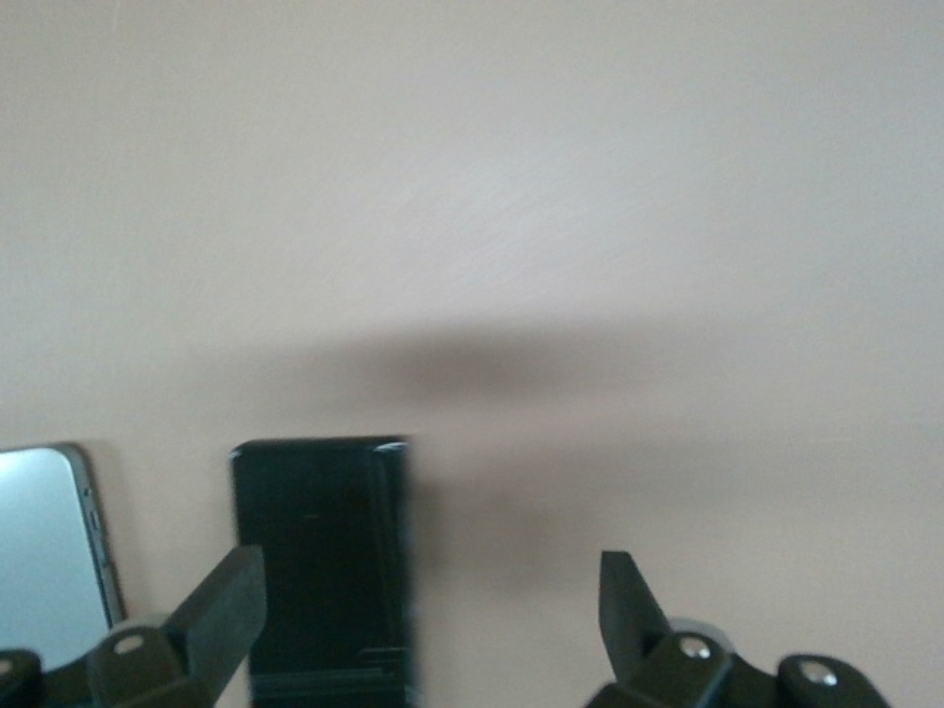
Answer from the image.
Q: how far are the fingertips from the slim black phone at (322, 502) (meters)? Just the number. 0.086
